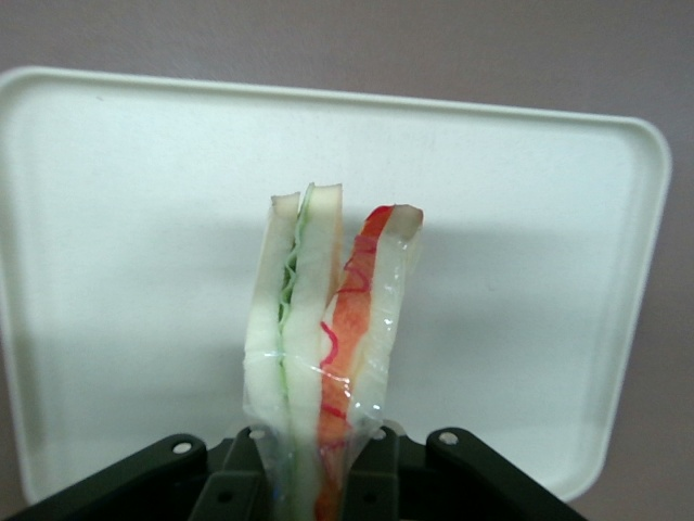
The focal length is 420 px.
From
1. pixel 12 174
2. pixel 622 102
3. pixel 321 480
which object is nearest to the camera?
pixel 321 480

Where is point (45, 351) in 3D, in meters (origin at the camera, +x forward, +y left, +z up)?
(0.242, 0.177, -0.049)

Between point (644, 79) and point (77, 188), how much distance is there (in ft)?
1.091

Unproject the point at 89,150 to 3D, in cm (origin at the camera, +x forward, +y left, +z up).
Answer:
(22.1, 13.8, 6.1)

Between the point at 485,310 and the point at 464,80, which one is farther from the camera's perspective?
the point at 485,310

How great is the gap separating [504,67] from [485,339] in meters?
0.167

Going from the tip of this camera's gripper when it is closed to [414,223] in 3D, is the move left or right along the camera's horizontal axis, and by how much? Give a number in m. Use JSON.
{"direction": "right", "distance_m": 0.033}

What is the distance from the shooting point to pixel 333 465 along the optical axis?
4.02 inches

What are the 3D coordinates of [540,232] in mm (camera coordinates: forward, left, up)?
(266, -121, 21)

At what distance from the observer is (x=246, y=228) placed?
24.2 cm

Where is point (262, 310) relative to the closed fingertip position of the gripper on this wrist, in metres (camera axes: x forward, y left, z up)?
(-0.044, 0.012, 0.040)

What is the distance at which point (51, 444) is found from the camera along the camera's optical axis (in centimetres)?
25.5

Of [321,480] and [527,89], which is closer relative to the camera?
[321,480]

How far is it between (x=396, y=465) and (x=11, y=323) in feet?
0.794

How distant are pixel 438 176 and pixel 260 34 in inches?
4.90

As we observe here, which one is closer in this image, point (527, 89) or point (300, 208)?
point (300, 208)

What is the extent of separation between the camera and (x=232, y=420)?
0.881 feet

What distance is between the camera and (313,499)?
10.0cm

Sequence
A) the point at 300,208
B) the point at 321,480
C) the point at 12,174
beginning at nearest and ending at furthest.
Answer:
the point at 321,480
the point at 300,208
the point at 12,174

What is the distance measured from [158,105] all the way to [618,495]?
41.8 centimetres

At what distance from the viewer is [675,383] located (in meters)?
0.307

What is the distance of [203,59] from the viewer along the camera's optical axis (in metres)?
0.219

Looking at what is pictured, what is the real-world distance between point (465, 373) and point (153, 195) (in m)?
0.223

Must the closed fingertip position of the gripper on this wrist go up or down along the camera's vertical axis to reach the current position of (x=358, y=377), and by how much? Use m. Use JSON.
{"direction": "up", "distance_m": 0.024}

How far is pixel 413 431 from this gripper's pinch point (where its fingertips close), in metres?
0.150

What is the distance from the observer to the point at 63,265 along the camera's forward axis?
9.18 inches

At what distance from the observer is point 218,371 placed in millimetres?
260
